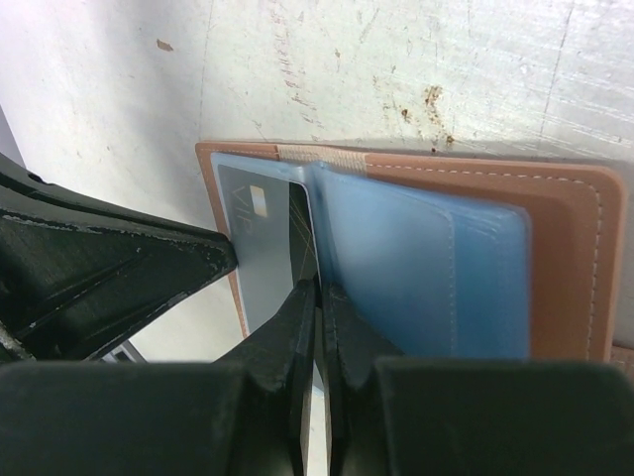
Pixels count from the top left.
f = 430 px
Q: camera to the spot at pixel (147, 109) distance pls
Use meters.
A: 0.213 m
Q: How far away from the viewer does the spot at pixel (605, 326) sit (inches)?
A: 3.4 in
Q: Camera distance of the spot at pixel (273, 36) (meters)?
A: 0.129 m
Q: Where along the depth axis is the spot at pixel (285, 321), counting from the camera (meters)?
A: 0.101 m
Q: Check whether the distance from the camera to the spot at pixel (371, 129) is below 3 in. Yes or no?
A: no
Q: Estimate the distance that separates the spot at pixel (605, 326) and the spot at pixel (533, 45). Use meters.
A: 0.058 m
